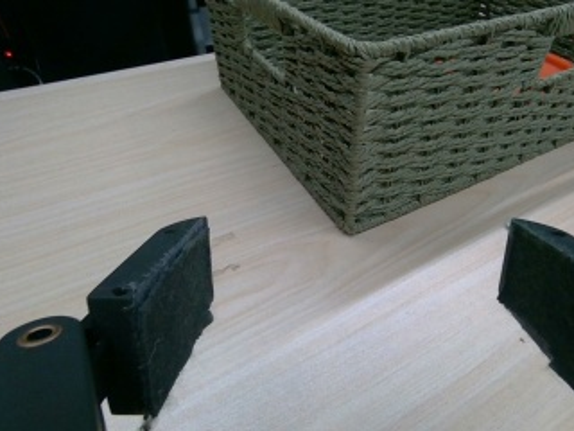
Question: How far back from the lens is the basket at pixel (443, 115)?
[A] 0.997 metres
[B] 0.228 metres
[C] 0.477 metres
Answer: [B] 0.228 metres

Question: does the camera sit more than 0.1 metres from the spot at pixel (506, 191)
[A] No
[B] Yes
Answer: [B] Yes

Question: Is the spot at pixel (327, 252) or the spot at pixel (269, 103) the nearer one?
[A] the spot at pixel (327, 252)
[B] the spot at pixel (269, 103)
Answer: [A] the spot at pixel (327, 252)

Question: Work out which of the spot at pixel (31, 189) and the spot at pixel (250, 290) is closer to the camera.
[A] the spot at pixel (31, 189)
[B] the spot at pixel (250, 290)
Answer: [B] the spot at pixel (250, 290)

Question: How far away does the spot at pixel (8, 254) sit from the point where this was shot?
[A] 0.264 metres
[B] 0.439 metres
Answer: [A] 0.264 metres

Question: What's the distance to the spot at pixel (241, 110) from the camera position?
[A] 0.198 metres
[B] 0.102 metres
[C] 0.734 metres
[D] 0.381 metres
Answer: [D] 0.381 metres

